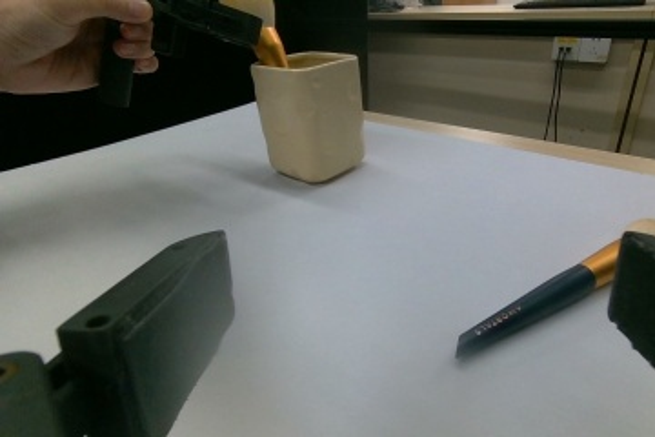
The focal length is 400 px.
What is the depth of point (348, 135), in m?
0.384
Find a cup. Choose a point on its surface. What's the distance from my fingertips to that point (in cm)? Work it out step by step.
Where the fingertips would meet: pixel (416, 241), depth ≈ 11.2 cm
Cup: pixel (310, 113), depth ≈ 34.6 cm
Ahead = object depth - fingertip depth = 34.6 - 11.2 = 23.4 cm
Right of the fingertips ≈ -7.4 cm
Down from the fingertips ≈ -9.8 cm
Distance = √(ahead² + right² + down²) = √(23.4² + (-7.4)² + (-9.8)²) = 26.4 cm
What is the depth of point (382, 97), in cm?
177.0
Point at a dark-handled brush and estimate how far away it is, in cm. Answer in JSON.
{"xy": [563, 292], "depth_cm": 22.0}
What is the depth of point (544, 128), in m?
1.443
